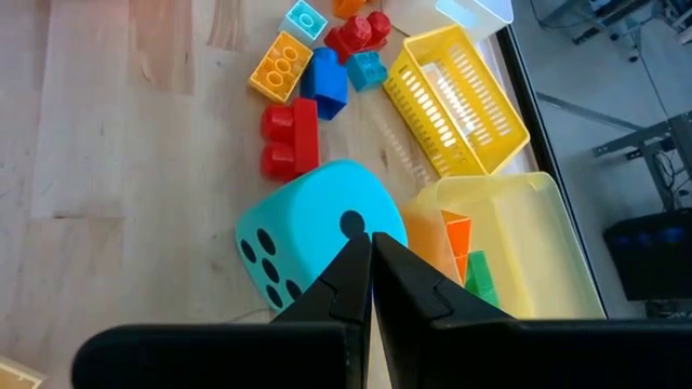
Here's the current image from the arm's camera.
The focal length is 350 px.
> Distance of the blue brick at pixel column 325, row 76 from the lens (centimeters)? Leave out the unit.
29.6
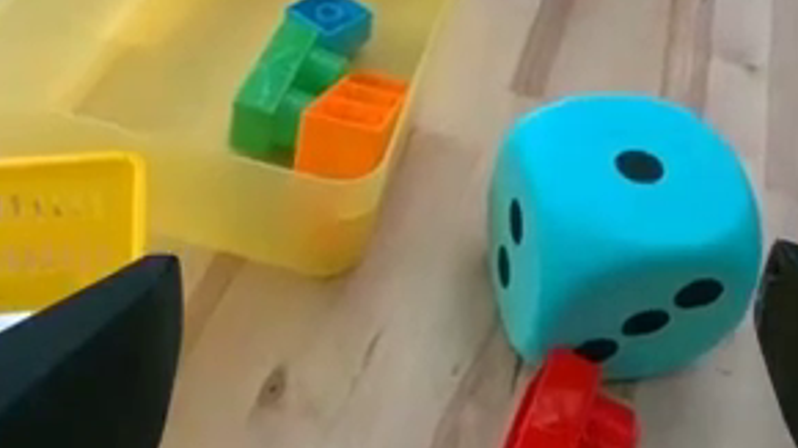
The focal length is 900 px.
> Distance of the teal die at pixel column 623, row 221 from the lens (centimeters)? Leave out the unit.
29.3
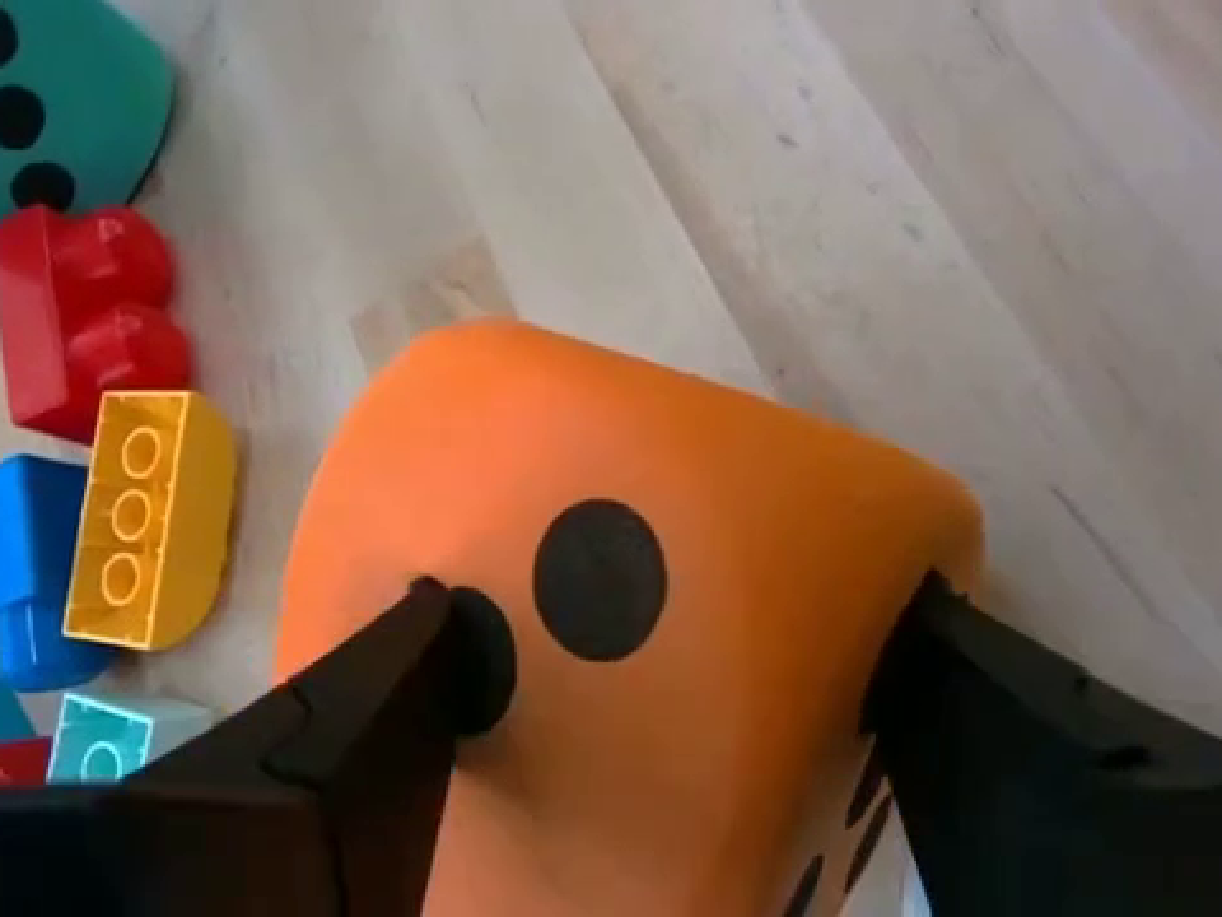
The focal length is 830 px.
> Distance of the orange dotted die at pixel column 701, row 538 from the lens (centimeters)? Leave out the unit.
8.2
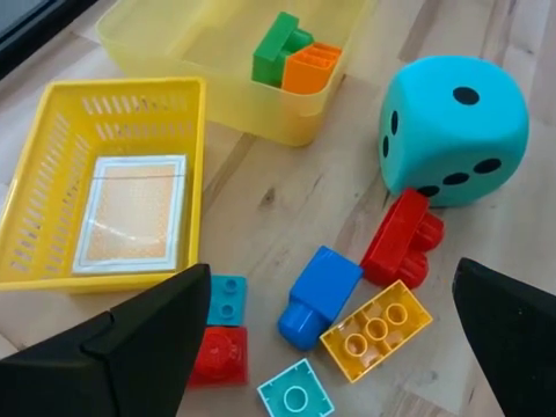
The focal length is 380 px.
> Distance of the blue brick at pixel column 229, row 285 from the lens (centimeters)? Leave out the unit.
23.8
